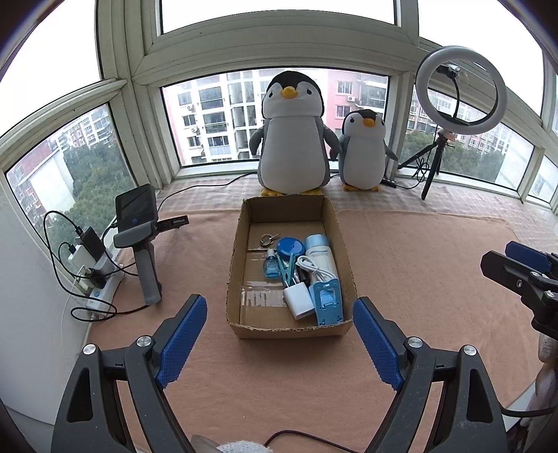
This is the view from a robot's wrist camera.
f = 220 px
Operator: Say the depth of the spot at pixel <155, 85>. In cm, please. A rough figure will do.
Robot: 41cm
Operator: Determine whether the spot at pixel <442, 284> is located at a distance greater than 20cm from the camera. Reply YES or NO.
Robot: YES
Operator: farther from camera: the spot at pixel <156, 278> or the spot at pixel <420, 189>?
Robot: the spot at pixel <420, 189>
